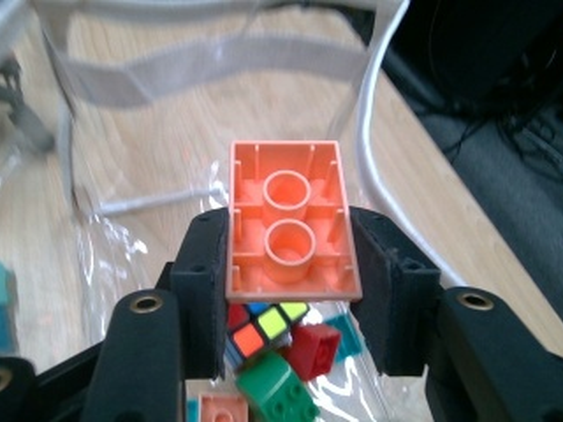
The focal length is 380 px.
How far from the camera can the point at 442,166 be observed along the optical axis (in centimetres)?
46.1

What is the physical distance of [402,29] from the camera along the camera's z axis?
1.596 meters

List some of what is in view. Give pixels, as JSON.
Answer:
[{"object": "orange brick", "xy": [291, 220]}]

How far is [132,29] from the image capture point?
0.436 m

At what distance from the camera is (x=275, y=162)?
102 mm

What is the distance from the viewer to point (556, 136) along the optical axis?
1812 mm

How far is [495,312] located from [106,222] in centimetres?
30.1

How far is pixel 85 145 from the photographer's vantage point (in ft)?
1.121

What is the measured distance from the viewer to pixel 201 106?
403 millimetres

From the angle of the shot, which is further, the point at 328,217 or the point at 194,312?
the point at 328,217

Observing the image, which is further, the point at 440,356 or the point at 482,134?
the point at 482,134

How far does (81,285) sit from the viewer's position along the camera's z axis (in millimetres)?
276

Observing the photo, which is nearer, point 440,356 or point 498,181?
point 440,356

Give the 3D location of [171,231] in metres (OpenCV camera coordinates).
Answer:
(-0.093, 0.017, 0.318)

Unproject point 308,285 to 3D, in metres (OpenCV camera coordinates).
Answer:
(0.006, 0.018, 0.093)

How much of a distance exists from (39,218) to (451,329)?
31.9 centimetres

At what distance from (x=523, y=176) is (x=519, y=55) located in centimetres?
47.5

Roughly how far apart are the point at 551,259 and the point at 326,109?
1.318 m
